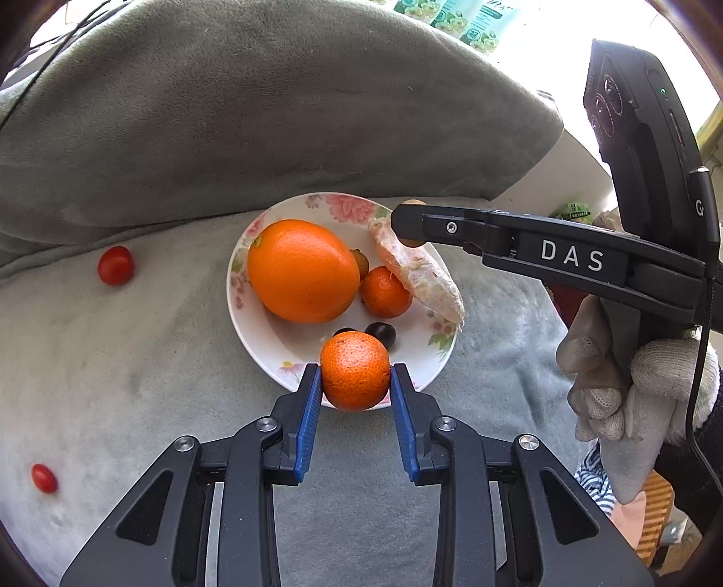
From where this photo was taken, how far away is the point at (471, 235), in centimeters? 10.6 cm.
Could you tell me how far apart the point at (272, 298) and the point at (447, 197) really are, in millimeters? 287 mm.
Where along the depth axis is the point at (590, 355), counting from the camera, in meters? 0.089 m.
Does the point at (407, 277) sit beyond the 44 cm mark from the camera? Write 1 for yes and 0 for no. 0
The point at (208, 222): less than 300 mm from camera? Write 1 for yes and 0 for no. 1
